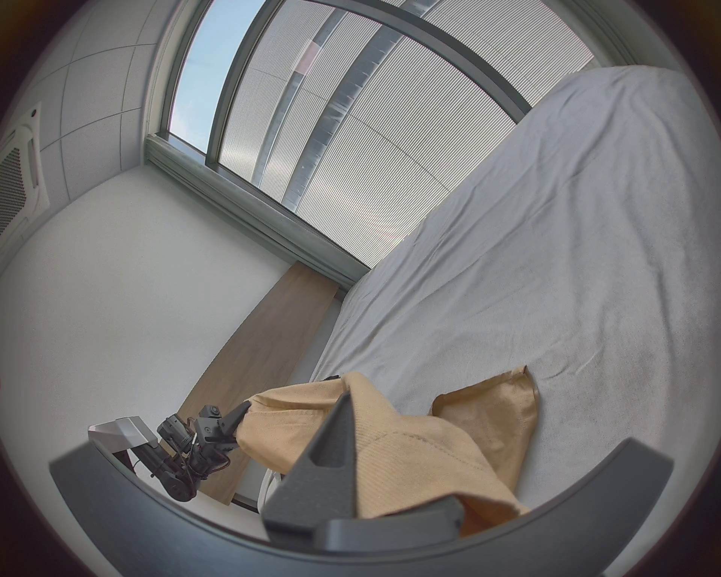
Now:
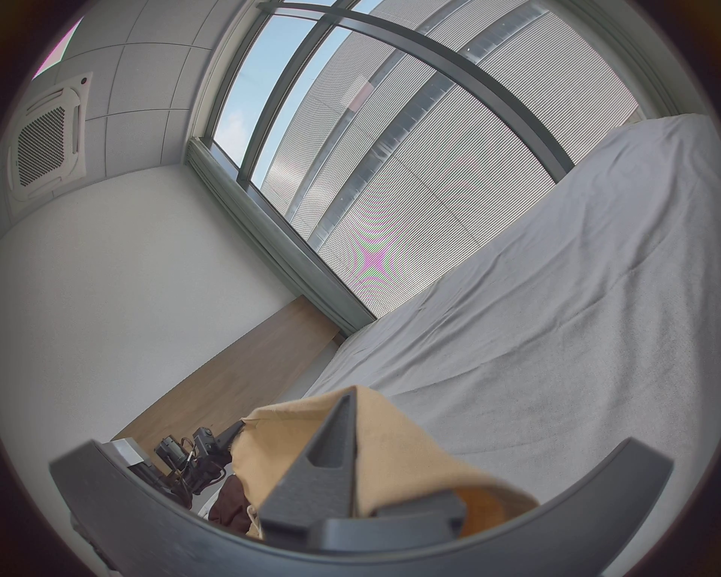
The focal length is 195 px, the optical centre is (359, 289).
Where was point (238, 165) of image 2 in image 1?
[202, 150]
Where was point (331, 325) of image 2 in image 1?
[330, 282]
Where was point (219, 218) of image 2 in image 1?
[195, 206]
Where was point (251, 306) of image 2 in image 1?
[252, 281]
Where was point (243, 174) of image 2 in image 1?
[211, 157]
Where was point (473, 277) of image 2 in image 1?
[455, 208]
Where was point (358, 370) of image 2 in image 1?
[373, 306]
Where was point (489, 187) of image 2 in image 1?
[457, 133]
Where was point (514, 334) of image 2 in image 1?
[498, 233]
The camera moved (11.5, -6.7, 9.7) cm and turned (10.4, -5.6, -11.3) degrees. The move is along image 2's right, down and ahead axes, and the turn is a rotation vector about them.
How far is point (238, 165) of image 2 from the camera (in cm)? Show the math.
Same point in image 1: (202, 150)
Lens distortion: too large to triangulate
Depth by eye ≈ 145.9 cm
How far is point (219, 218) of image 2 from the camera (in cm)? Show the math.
Same point in image 1: (195, 206)
Lens distortion: too large to triangulate
Depth by eye ≈ 141.3 cm
